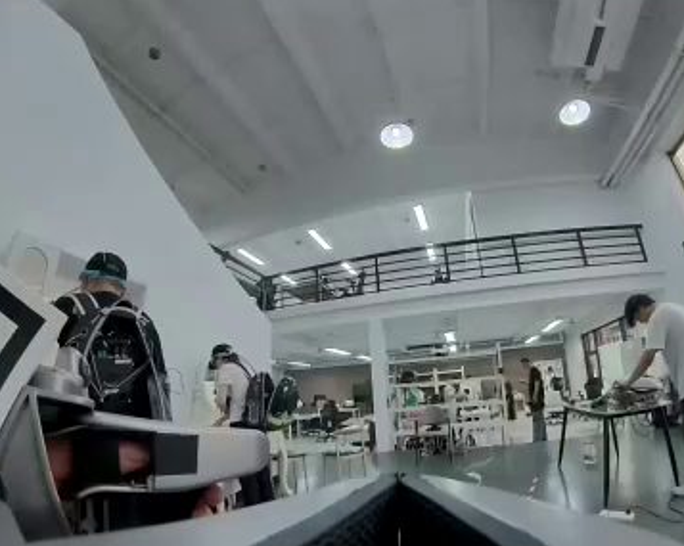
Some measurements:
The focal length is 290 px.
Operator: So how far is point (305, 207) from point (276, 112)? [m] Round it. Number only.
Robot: 2.03
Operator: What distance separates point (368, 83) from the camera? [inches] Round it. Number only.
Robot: 189
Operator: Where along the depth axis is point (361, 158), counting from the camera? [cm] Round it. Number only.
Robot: 622
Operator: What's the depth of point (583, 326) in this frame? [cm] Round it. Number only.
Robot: 519
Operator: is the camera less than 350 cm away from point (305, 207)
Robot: No.
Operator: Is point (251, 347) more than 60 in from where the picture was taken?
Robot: Yes.
